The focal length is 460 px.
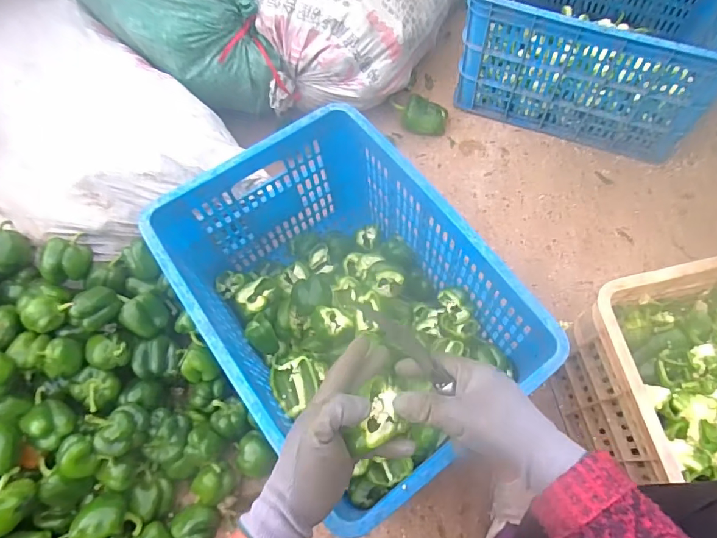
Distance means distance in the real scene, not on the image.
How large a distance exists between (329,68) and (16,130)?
1.690 feet

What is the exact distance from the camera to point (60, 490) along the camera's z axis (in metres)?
0.700

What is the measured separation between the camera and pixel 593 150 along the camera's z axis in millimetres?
994

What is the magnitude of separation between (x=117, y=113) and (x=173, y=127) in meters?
0.084

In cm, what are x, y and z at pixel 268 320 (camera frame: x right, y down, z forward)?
(-14.4, 8.5, 78.1)

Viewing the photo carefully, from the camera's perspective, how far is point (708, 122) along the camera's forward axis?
98.6 centimetres

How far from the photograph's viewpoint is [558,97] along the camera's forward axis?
0.932m

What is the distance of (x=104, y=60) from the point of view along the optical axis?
875mm

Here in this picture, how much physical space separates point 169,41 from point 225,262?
1.358 feet

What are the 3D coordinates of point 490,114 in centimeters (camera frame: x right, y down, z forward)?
(30.7, -35.4, 103.9)

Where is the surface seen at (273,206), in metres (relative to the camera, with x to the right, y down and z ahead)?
(-0.141, -0.108, 0.820)

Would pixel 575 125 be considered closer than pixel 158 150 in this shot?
No

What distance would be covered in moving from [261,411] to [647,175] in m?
0.931

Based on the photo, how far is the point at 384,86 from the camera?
94.7cm

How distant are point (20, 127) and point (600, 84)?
0.996m

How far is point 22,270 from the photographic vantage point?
2.627ft

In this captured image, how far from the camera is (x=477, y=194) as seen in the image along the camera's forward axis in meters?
0.970

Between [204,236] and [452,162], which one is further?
[452,162]

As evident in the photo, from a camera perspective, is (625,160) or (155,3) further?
(625,160)

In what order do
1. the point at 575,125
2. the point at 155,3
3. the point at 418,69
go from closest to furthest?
the point at 155,3, the point at 575,125, the point at 418,69

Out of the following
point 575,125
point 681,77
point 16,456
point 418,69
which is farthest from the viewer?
point 418,69

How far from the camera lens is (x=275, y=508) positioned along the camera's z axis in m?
0.356

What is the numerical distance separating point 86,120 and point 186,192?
24.0 centimetres
